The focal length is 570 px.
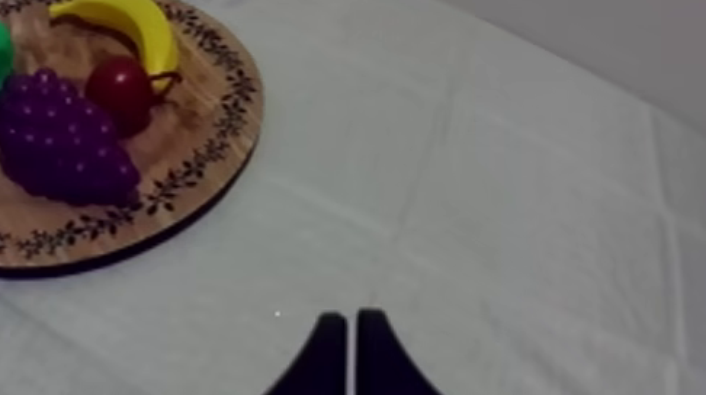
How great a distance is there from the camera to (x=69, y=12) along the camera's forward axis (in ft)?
1.354

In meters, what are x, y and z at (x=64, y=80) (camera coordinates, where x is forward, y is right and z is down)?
(0.318, -0.183, -0.074)

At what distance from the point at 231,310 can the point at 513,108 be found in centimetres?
32.4

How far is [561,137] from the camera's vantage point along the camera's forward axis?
0.482 meters

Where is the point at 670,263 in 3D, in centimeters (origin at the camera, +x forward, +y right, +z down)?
(39.7, 25.2, 5.3)

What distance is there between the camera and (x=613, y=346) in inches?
12.81

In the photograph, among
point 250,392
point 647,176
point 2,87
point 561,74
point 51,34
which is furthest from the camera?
point 561,74

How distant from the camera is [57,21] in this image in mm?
418

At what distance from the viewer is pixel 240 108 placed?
0.381 metres

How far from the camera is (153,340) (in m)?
0.262

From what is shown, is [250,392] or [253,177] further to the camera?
[253,177]

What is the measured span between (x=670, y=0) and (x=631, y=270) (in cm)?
33.1

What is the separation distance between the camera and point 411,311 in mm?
311

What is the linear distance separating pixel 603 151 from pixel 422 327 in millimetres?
285

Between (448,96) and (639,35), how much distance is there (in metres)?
0.262

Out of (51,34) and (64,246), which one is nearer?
(64,246)

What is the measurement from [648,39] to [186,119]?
489 millimetres

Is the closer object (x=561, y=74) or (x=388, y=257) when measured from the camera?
(x=388, y=257)

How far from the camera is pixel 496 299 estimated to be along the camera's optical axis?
0.332 metres

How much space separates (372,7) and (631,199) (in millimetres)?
312

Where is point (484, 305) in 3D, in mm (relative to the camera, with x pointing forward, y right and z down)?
(327, 78, 65)

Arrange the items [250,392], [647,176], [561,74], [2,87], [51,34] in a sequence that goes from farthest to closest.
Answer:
[561,74]
[647,176]
[51,34]
[2,87]
[250,392]

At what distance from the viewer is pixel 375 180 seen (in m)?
0.379
